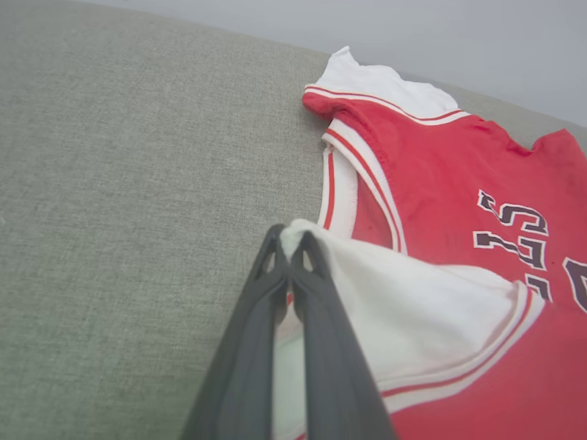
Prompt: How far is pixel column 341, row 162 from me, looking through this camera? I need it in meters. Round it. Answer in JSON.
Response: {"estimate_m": 0.21}

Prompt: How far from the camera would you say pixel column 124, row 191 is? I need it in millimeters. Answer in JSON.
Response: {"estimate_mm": 176}

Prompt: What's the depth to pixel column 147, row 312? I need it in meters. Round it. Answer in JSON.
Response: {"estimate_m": 0.15}

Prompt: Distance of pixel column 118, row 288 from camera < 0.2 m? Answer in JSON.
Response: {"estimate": true}

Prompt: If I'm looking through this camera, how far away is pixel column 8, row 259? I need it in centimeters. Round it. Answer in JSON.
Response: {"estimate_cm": 15}

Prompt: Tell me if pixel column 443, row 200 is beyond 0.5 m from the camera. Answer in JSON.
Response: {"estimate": false}

